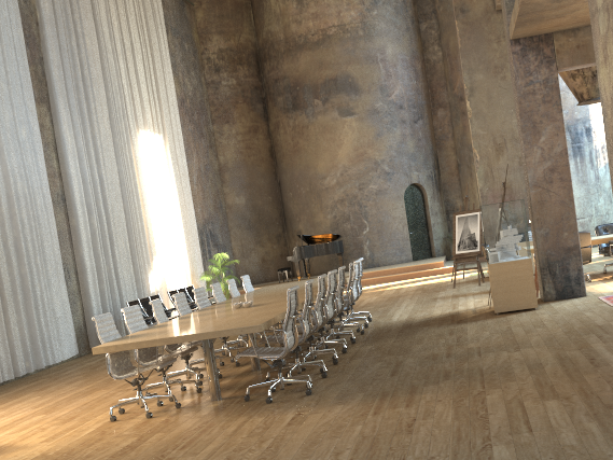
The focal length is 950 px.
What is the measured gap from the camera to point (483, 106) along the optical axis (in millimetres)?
20903

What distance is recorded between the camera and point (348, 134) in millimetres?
27899

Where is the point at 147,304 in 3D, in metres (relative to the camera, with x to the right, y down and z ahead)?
(-3.00, 1.41, 17.82)

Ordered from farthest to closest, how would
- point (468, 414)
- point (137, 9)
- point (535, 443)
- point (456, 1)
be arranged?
point (137, 9) → point (456, 1) → point (468, 414) → point (535, 443)

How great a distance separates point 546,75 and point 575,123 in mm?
13711

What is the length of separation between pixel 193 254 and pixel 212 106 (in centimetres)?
650

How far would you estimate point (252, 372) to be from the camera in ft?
36.3

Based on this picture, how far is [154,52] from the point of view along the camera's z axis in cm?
2356

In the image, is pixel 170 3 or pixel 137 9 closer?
pixel 137 9

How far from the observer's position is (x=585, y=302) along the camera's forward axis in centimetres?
1313

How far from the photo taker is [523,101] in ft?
45.9

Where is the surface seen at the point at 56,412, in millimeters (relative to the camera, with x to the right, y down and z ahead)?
(-2723, 1983, 10200)

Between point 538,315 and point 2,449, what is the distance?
7.14 meters

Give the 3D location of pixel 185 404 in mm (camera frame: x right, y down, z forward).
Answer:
(-1205, 1743, 9349)

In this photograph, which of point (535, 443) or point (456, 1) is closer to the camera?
point (535, 443)

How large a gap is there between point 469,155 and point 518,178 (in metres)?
7.73

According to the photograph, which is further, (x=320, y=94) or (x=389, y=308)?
(x=320, y=94)

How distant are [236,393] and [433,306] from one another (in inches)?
280

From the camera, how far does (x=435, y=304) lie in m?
16.4

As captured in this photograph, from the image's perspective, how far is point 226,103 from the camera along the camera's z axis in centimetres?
2900

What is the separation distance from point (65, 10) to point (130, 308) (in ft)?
32.9

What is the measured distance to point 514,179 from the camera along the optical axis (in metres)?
20.8

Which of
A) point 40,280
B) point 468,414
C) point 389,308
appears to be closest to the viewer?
point 468,414
